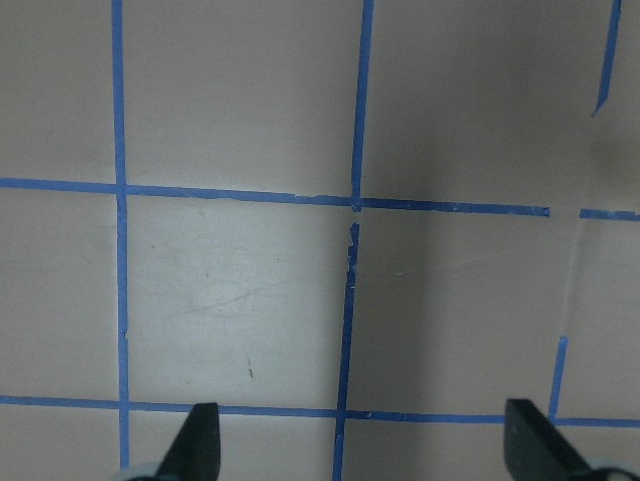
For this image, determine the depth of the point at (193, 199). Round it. 48 cm
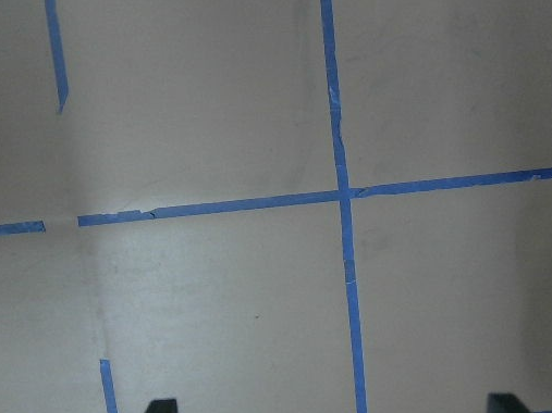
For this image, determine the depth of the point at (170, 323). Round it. 49 cm
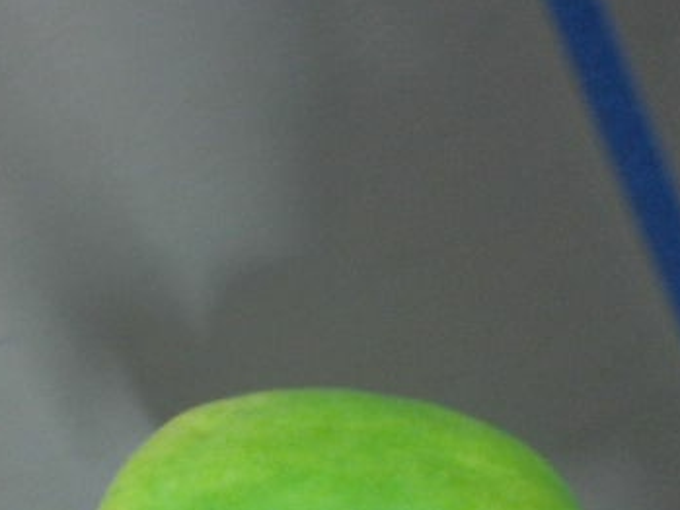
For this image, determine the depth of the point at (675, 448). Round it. 21 cm
